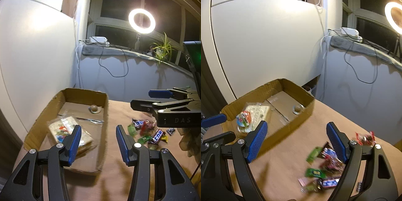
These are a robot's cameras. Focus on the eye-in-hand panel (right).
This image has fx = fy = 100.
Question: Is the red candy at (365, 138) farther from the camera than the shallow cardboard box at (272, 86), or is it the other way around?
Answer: the shallow cardboard box

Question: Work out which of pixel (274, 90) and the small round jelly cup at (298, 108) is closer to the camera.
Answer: the small round jelly cup at (298, 108)

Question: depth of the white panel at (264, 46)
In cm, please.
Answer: 29.1 cm

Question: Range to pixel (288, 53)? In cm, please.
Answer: 40.1 cm

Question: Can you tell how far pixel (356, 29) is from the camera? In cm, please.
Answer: 82.8 cm

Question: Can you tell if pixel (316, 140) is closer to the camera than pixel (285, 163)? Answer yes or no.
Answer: no

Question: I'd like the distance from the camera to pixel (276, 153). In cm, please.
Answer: 20.7 cm

